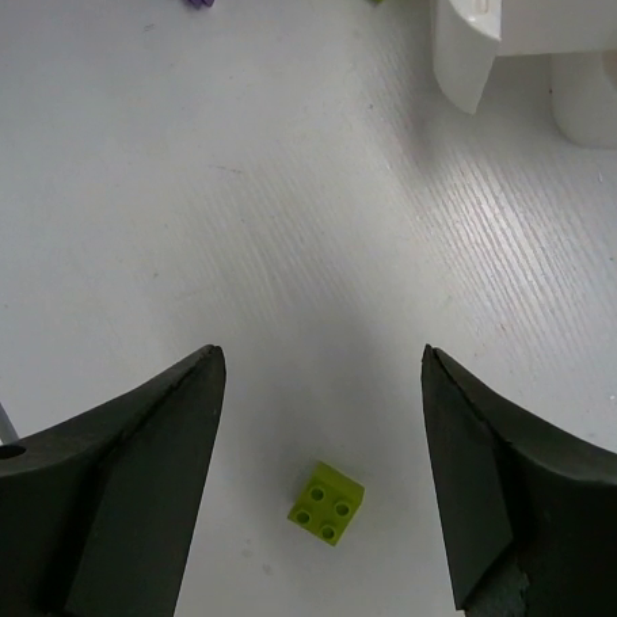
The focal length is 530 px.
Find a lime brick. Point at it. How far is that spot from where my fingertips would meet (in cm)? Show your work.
Where the fingertips would meet: at (322, 358), depth: about 14.9 cm
Lime brick: at (324, 509), depth: about 29.4 cm
Forward = object depth - fingertip depth = 29.4 - 14.9 = 14.5 cm
Right of the fingertips: about -0.5 cm
Down from the fingertips: about 10.0 cm
Total distance = sqrt(forward^2 + right^2 + down^2) = sqrt(14.5^2 + (-0.5)^2 + 10.0^2) = 17.6 cm
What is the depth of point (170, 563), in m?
0.11
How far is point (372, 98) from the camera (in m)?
0.29
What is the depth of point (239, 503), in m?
0.32
